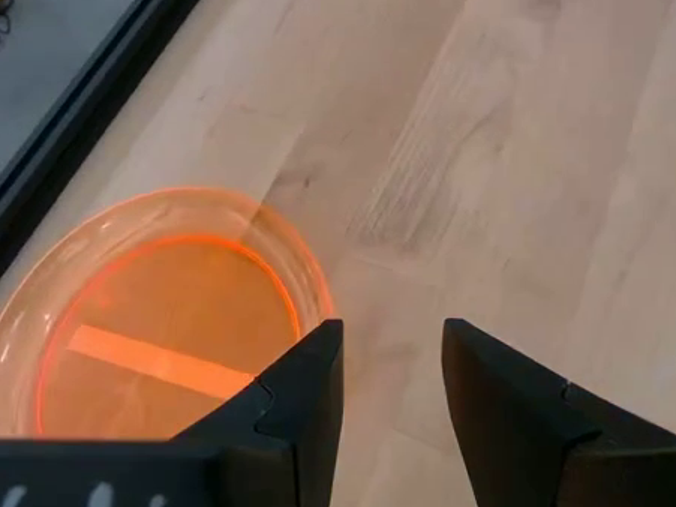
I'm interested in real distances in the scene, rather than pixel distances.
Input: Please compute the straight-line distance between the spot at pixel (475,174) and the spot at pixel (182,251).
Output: 0.138 metres.
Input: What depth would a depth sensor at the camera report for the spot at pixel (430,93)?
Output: 0.236 metres.
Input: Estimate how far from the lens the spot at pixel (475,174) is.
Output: 0.212 metres.
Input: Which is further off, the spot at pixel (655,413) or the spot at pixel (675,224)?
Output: The spot at pixel (675,224).
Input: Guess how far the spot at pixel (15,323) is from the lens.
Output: 0.229 metres.
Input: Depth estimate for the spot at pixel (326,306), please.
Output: 0.200 metres.
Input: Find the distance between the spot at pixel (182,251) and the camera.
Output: 0.228 metres.
